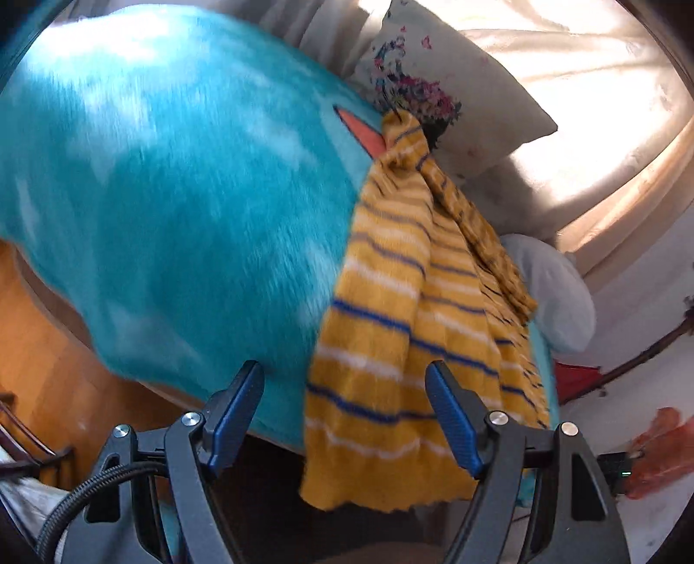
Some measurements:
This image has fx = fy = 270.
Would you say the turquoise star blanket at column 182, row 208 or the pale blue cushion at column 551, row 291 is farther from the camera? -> That would be the pale blue cushion.
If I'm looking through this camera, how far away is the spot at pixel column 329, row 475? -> Around 9.8 centimetres.
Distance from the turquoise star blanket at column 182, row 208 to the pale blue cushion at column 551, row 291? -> About 69.1 centimetres, straight-line.
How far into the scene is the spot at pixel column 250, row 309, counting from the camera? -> Roughly 10.2 centimetres from the viewpoint.
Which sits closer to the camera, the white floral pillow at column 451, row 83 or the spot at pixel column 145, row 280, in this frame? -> The spot at pixel column 145, row 280 is closer to the camera.
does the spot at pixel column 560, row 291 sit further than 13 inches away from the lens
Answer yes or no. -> yes
